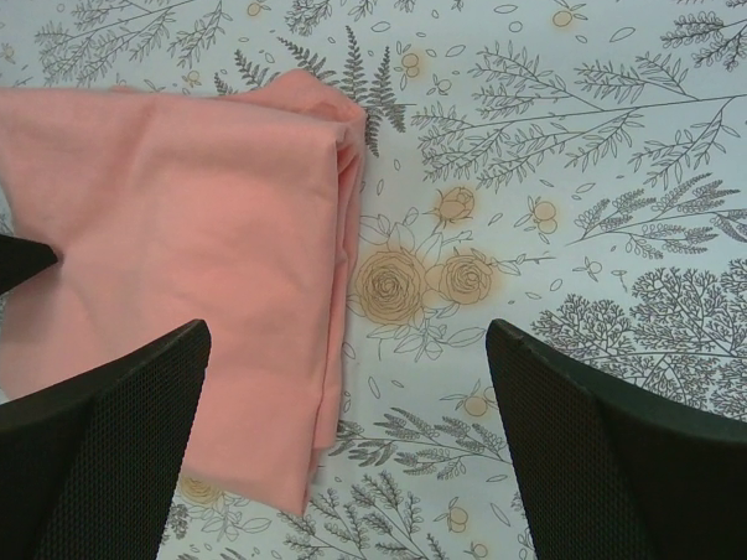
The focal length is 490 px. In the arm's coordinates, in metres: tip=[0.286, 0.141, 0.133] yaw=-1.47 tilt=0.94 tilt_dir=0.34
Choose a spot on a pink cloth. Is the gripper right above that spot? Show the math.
Pink cloth: pixel (183, 208)
Going straight down, the gripper lands at: (419, 311)
Offset right in the image ≈ -0.122 m
Offset up in the image ≈ 0.056 m
Image right, in the arm's axes = (cos(yaw), sin(yaw)) = (cos(-1.47), sin(-1.47)) = (0.101, -0.995)
Image up, in the arm's axes = (-sin(yaw), cos(yaw)) = (0.995, 0.101)
Move = offset right × image right + offset up × image up = -0.122 × (0.101, -0.995) + 0.056 × (0.995, 0.101) = (0.043, 0.127) m
Goal = tip + move = (0.286, 0.141) + (0.043, 0.127) = (0.329, 0.268) m
Length of the move = √(0.043² + 0.127²) = 0.134 m
Lined up (within 0.02 m)? 0.134 ≥ 0.02, so no
